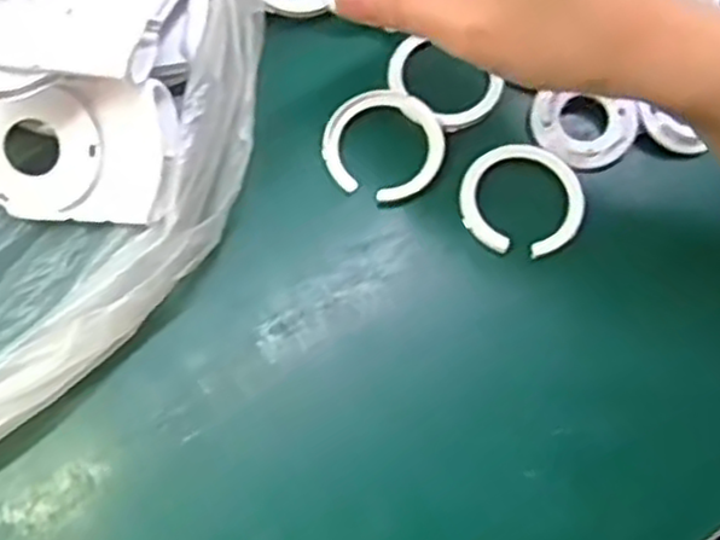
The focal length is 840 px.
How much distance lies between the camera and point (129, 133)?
34.6 cm

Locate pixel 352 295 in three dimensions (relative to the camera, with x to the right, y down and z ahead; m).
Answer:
(-0.003, 0.010, 0.348)

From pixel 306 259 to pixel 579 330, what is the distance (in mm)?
116

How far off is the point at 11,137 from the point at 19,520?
6.04 inches

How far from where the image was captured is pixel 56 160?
343mm

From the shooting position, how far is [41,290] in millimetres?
345

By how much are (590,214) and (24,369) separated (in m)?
0.239

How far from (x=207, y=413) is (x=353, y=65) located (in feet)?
0.556

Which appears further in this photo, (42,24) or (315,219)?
(315,219)

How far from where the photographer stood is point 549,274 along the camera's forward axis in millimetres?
356

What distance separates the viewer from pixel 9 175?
0.343 meters

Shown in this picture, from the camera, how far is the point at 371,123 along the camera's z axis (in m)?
0.371

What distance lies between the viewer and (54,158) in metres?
0.343

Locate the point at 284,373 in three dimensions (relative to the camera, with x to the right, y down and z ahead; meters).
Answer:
(-0.030, 0.041, 0.337)

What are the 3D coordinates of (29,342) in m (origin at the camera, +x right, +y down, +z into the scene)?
(-0.128, 0.028, 0.321)

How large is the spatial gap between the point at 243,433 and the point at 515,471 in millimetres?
105

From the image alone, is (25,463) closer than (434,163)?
Yes

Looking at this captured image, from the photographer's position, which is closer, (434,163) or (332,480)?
(332,480)

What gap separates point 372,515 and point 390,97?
177mm

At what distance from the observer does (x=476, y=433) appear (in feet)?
1.090

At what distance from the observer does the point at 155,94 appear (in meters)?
0.340
